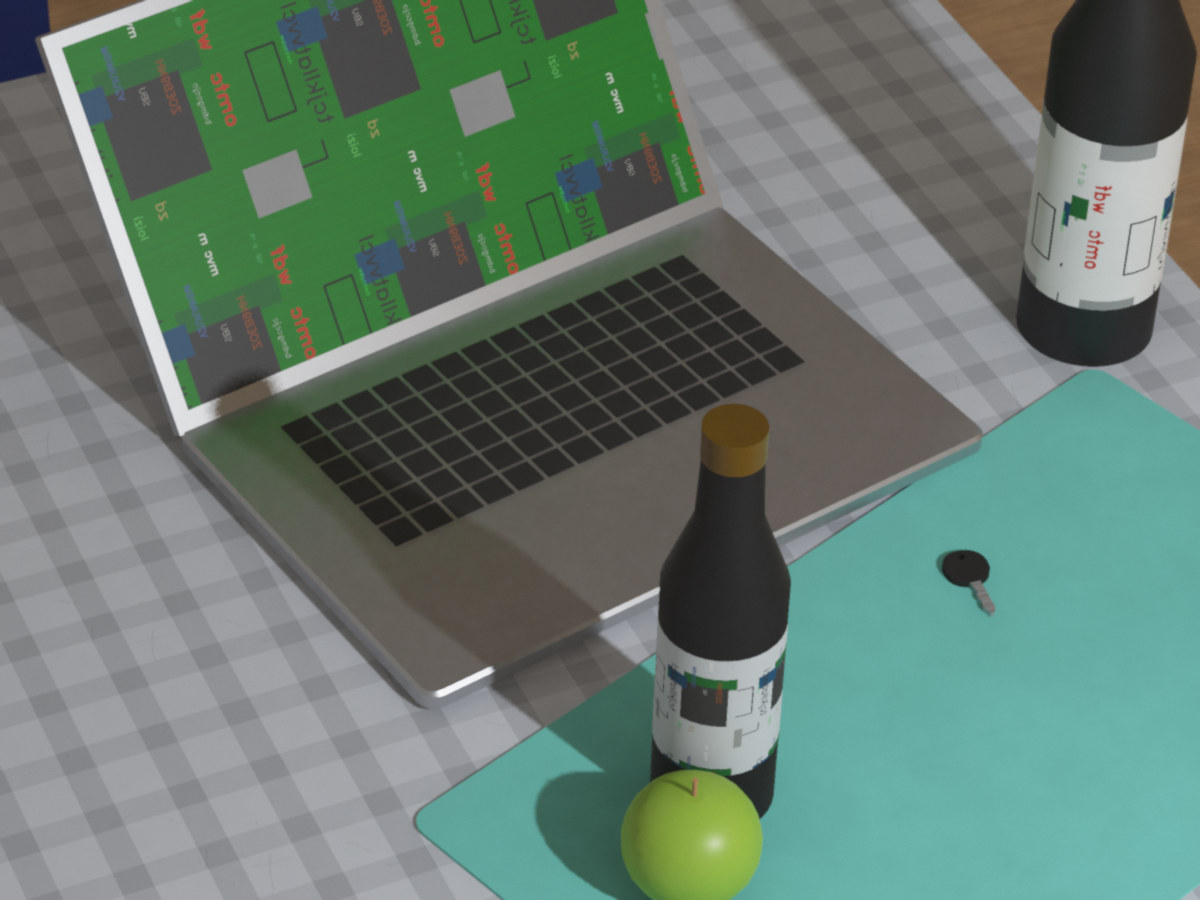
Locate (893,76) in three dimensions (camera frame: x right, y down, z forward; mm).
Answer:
(176, -224, 2246)

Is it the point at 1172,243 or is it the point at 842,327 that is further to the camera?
the point at 1172,243

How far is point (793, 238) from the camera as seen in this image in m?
2.12

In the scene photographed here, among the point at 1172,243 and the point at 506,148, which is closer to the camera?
the point at 506,148

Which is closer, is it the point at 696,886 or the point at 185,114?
the point at 696,886

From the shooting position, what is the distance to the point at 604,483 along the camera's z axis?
194.3 cm

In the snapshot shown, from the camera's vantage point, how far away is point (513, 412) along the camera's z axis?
1982 mm

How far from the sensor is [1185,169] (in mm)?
3646

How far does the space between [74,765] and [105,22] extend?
15.62 inches

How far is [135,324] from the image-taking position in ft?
6.42

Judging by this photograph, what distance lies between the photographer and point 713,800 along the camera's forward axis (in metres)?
1.71

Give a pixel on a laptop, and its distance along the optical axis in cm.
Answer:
(463,308), 204.4 cm

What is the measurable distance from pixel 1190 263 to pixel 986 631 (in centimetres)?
171.1

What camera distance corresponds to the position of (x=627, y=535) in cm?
191.3

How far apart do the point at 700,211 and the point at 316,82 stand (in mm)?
249

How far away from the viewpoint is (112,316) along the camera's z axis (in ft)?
6.75

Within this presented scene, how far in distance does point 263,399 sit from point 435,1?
9.37 inches

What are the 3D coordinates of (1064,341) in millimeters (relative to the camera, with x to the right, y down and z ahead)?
(253, -59, 2038)
